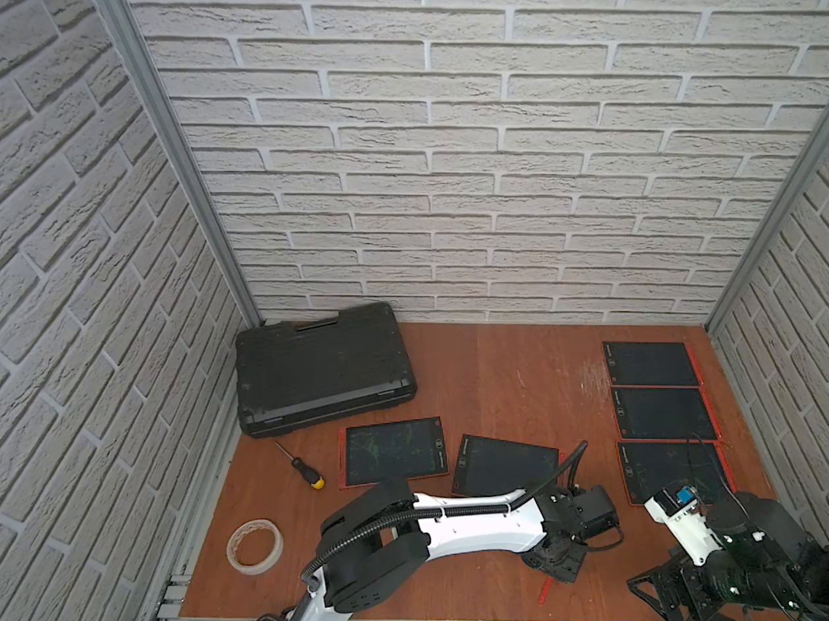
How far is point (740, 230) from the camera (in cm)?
105.9
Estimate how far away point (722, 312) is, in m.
1.204
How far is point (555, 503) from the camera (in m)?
0.622
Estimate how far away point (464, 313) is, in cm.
124.6
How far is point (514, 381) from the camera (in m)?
1.120
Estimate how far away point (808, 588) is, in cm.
45.1
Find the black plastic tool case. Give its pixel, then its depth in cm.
(355, 359), 107.8 cm
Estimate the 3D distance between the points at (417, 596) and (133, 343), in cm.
64.4
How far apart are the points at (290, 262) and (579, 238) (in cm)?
67.4
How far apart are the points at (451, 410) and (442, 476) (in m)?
0.162
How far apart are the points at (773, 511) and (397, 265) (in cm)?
90.0
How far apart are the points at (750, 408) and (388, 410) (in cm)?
84.1
